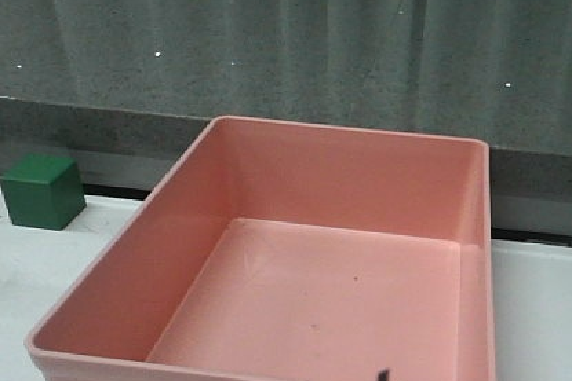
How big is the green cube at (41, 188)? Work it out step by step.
Actual size ≈ 7.2 cm
Opposite edges: (32, 155), (53, 229)
Apparent size = sqrt((53 - 32)^2 + (229 - 155)^2) = 77 px
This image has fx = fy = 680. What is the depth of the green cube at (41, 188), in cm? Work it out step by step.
Depth = focal length * actual size / apparent size = 680 * 7.2 / 77 = 63.6 cm
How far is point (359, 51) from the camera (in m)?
0.803
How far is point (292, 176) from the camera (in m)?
0.611
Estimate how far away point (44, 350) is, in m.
0.356
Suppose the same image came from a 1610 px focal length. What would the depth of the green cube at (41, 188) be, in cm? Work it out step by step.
Depth = focal length * actual size / apparent size = 1610 * 7.2 / 77 = 150.5 cm
